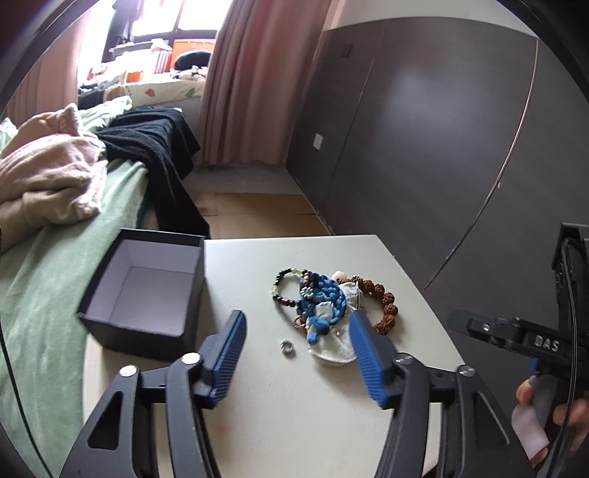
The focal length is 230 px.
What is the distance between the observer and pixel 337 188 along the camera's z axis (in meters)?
1.09

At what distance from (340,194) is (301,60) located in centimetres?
97.2

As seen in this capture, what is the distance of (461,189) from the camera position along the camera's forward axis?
19.89 inches

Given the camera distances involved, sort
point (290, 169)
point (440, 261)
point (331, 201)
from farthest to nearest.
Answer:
point (290, 169) > point (331, 201) > point (440, 261)

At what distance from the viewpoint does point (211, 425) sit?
5.41 inches

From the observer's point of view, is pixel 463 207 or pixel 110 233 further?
pixel 463 207

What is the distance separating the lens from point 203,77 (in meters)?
1.05

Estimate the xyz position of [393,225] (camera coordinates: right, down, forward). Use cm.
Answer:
(35.7, -11.3, 78.0)

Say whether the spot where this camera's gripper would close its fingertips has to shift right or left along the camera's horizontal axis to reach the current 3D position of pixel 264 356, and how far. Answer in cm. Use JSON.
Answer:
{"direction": "left", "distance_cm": 3.0}

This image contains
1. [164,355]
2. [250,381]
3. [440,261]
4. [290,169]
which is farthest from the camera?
[290,169]

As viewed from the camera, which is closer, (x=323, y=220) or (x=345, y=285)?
(x=345, y=285)

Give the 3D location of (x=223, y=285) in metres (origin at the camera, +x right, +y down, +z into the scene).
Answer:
(-0.084, 0.034, 0.251)

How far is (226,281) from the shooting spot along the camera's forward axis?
25.5 cm

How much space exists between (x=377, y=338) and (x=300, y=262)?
0.731 feet

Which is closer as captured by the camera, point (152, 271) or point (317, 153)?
point (152, 271)

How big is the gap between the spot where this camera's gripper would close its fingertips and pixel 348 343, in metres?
0.10

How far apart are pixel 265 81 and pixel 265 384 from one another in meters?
1.56

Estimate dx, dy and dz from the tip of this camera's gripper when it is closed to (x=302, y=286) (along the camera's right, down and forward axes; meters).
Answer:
(0.007, -0.002, 0.110)

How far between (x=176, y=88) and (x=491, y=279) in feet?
6.06

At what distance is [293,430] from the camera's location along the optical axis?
151 mm

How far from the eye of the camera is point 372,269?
33.0 cm

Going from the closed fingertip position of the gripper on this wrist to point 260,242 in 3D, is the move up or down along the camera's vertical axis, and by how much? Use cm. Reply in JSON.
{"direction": "up", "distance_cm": 5.4}

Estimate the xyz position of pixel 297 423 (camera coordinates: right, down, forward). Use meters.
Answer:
(0.001, 0.145, 0.157)

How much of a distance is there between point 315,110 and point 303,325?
1.39m

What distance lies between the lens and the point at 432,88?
0.50 meters

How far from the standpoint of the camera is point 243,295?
0.25 m

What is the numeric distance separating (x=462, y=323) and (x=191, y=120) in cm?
160.9
